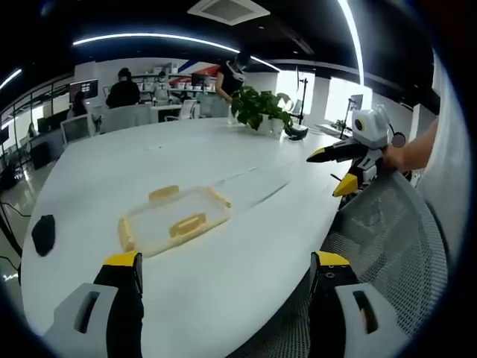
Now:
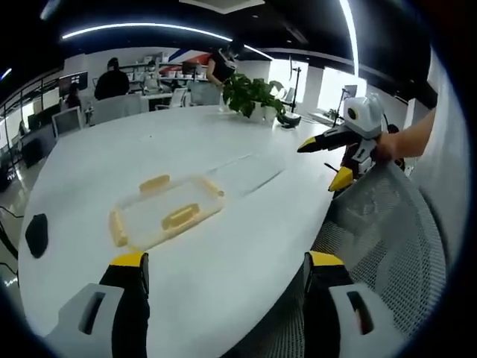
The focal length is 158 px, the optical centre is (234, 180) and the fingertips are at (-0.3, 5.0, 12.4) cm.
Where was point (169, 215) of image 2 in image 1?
[177, 224]
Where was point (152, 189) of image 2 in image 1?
[161, 198]
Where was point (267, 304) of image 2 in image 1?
[271, 310]
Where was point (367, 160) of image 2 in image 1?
[372, 168]
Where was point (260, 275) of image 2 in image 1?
[265, 283]
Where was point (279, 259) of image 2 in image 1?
[285, 267]
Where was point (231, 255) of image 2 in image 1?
[236, 263]
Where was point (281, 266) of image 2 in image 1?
[286, 274]
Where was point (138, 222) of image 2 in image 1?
[146, 229]
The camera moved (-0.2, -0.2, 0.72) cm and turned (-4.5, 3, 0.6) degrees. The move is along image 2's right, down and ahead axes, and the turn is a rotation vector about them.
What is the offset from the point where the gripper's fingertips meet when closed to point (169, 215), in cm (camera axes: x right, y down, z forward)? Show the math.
Match in image 1: (177, 224)
Lens distortion: small
Without the rotation = (177, 224) rotated by (4.5, -3, -0.6) degrees = (169, 212)
Disparity in y = 212 − 215 = -3 px, too small to triangulate
Estimated depth ≈ 19.5 cm
Right of the camera ≈ -8.7 cm
Down from the camera ≈ 4.7 cm
Offset = (right, down, depth) − fingertips = (-8.7, 4.7, 19.5) − (-0.3, 5.0, 12.4) = (-8.4, -0.3, 7.1) cm
Would closing now pinch that exact spot? no
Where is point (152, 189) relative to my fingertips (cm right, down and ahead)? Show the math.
Match in image 1: (161, 198)
Lens distortion: small
Without the rotation = (161, 198) rotated by (4.5, -3, -0.6) degrees = (151, 187)
Disparity in y = 187 − 189 = -2 px, too small to triangulate
Estimated depth ≈ 26.8 cm
Right of the camera ≈ -15.4 cm
Down from the camera ≈ 1.7 cm
Offset = (right, down, depth) − fingertips = (-15.4, 1.7, 26.8) − (-0.3, 5.0, 12.4) = (-15.1, -3.3, 14.4) cm
Would closing now pinch that exact spot? no
